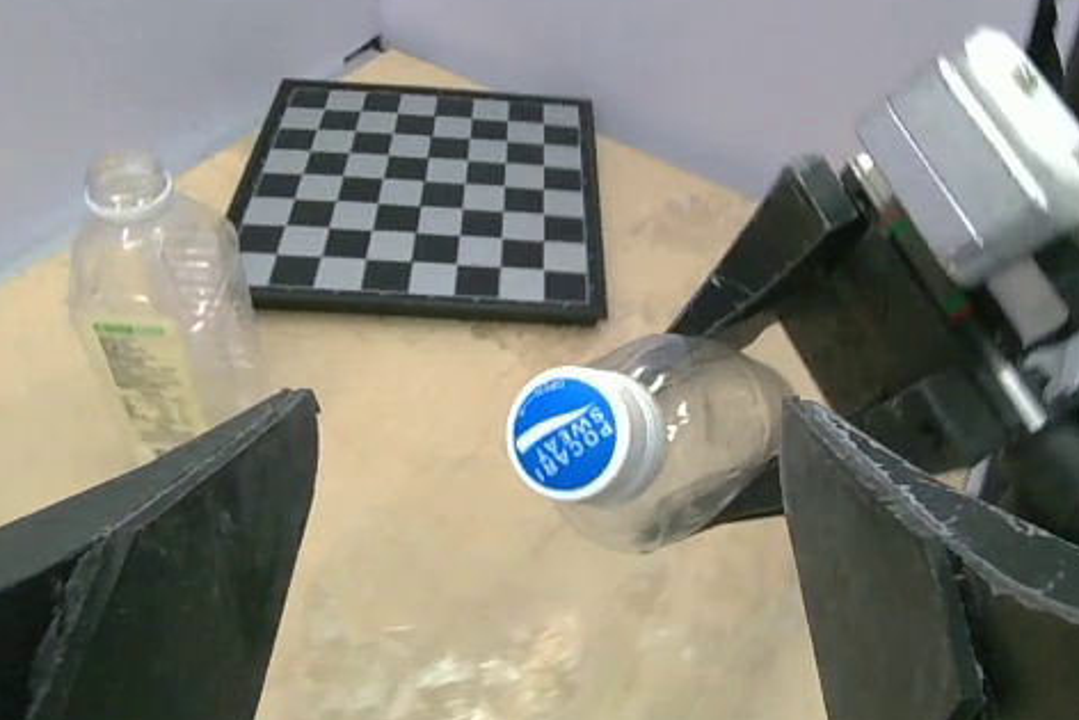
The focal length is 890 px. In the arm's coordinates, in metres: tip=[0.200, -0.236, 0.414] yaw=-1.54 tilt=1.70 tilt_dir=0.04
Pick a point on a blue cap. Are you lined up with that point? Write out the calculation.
Blue cap: pixel (574, 433)
Where the gripper would land, going straight down: below the picture
Error right in the picture ~ 0.009 m
Error up in the picture ~ 0.025 m
Picture right, in the arm's axes = (cos(yaw), sin(yaw)) = (cos(-1.54), sin(-1.54)) = (0.031, -1.000)
Picture up, in the arm's axes = (-sin(yaw), cos(yaw)) = (1.000, 0.031)
Move = error right * picture right + error up * picture up = 0.009 * (0.031, -1.000) + 0.025 * (1.000, 0.031) = (0.025, -0.008) m
Target = tip + move = (0.200, -0.236) + (0.025, -0.008) = (0.225, -0.244) m
Length of the move = sqrt(0.025**2 + (-0.008)**2) = 0.026 m
Lined up (within 0.02 m)? 0.026 >= 0.02, so no
